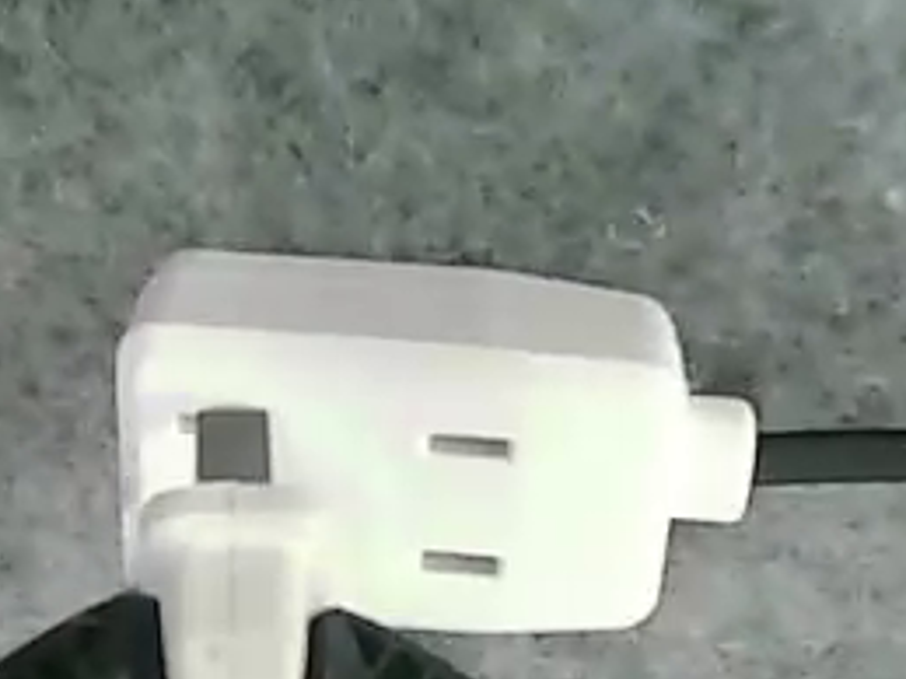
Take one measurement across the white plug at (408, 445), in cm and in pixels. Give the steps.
Physical size: about 5.7 cm
Endpoints: (121, 423), (749, 473)
Size in pixels = sqrt((749 - 121)^2 + (473 - 423)^2) = 630 px
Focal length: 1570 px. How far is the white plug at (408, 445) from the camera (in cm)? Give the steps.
Distance from the camera = focal length * physical size / size in pixels = 1570 * 5.7 / 630 = 14.2 cm
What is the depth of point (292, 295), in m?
0.140
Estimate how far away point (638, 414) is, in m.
0.137
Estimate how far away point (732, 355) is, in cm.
14.8
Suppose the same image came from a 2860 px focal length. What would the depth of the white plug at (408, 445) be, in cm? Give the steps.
Distance from the camera = focal length * physical size / size in pixels = 2860 * 5.7 / 630 = 25.9 cm
